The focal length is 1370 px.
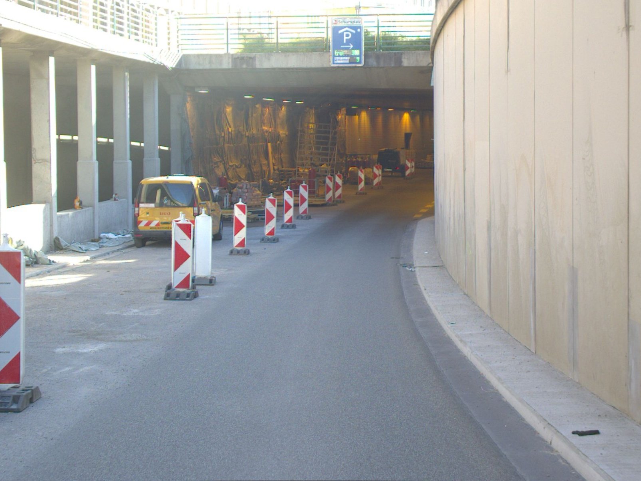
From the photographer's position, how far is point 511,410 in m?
10.6

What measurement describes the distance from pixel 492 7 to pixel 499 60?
1244 millimetres

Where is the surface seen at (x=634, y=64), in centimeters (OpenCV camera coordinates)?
(213, -119, 933)

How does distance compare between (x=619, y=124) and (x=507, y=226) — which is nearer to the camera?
(x=619, y=124)

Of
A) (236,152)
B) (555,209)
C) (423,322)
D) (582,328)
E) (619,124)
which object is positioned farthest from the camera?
(236,152)

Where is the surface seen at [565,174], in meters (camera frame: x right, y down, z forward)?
(2.15, -0.58, 12.07)

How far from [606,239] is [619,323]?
0.75 metres

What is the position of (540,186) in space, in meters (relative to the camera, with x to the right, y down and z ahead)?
(2.16, -0.53, 13.51)

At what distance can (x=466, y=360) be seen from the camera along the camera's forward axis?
13.9 metres

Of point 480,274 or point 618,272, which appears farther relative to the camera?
point 480,274

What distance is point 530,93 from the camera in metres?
14.3

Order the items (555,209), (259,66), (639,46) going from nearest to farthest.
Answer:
(639,46) → (555,209) → (259,66)

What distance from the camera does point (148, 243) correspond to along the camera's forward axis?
35333 mm

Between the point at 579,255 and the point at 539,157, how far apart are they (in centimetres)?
223

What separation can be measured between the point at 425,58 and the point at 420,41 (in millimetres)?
3294

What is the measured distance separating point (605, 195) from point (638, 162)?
1.12 metres

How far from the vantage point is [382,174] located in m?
74.0

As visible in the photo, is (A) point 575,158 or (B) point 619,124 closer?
(B) point 619,124

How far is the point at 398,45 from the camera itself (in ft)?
157

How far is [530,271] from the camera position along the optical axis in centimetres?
1438

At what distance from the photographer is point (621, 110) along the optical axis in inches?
385

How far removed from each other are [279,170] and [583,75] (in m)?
53.5

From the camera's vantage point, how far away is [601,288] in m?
10.6
